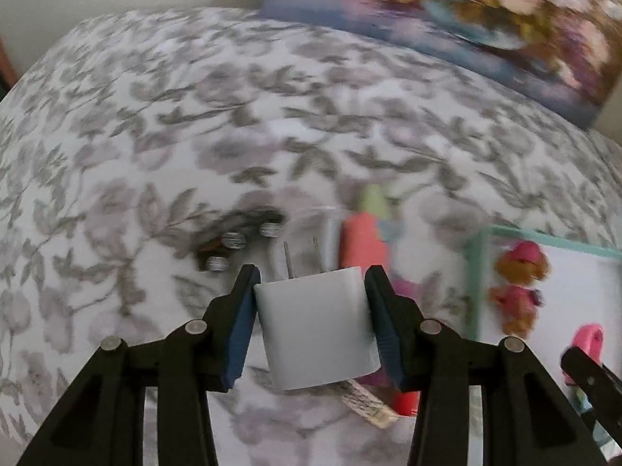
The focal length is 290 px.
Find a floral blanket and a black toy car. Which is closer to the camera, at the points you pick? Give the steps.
Floral blanket: pixel (149, 125), depth: about 26.8 cm
Black toy car: pixel (233, 232), depth: about 18.6 cm
Comparison: 18.6 < 26.8
Closer to the camera: black toy car
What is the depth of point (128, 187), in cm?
23.1
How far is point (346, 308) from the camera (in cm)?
9.2
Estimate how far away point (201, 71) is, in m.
0.31
